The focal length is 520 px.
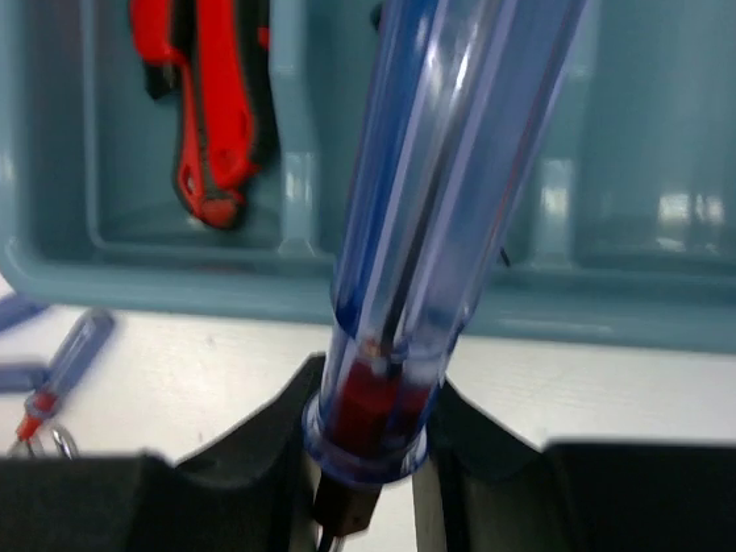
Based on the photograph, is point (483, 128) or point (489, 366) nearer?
point (483, 128)

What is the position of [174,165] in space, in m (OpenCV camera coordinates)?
(-0.109, -0.062, 0.294)

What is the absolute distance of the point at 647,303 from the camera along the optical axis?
0.201 m

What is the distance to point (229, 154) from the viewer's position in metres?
0.268

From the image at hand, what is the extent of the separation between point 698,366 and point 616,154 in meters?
0.126

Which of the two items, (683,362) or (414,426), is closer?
(414,426)

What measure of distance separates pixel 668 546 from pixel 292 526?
6.1cm

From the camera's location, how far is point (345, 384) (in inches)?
3.33

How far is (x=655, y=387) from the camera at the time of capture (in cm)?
28.6

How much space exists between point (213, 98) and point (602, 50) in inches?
7.78

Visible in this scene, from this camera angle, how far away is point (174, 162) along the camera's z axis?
29.8 cm

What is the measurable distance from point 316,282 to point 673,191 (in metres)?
0.188

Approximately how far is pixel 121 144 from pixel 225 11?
0.091m

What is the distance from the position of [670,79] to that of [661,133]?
2.6 cm

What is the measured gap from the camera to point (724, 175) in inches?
9.83

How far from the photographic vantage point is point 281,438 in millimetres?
86

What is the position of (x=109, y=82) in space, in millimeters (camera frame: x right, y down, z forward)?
(-137, -103, 276)

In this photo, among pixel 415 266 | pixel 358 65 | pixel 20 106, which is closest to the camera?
pixel 415 266

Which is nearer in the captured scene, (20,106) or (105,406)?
(20,106)

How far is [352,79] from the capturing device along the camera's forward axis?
27.2 centimetres

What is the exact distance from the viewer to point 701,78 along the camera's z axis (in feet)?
0.823

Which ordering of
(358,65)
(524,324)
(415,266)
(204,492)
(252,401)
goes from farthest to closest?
1. (252,401)
2. (358,65)
3. (524,324)
4. (415,266)
5. (204,492)

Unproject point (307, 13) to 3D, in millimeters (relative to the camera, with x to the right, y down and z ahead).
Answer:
(-26, -114, 227)
